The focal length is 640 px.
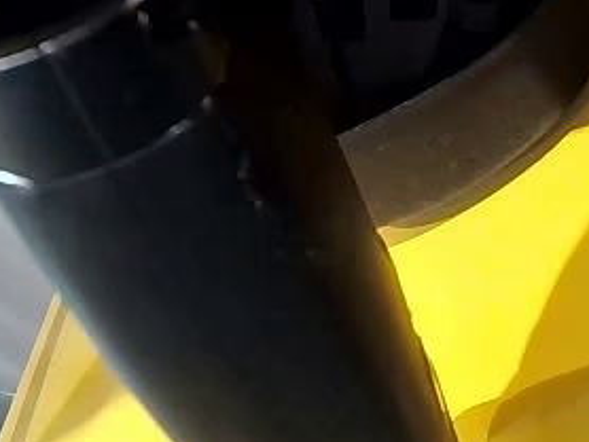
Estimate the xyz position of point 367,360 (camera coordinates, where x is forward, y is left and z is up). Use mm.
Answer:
(70, -8, -15)

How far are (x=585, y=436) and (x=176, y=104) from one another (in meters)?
0.088

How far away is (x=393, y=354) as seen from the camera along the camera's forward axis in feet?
0.237

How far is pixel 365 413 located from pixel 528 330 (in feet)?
0.197

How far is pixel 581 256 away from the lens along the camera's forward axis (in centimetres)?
11.9

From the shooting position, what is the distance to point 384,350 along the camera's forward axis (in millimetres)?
71

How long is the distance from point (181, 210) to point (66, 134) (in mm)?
11

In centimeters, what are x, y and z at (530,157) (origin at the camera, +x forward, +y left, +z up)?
(13.8, -5.3, 1.4)

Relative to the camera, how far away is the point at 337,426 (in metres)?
0.071

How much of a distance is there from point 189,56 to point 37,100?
0.040ft

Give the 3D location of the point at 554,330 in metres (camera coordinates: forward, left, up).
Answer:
(0.116, -0.048, -0.020)

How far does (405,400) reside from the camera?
74mm

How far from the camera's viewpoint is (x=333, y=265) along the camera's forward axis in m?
0.065

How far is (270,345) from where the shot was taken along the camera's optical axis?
65mm

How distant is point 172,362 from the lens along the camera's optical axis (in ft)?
0.219

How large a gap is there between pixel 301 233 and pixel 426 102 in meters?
0.076

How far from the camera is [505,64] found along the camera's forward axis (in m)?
0.126
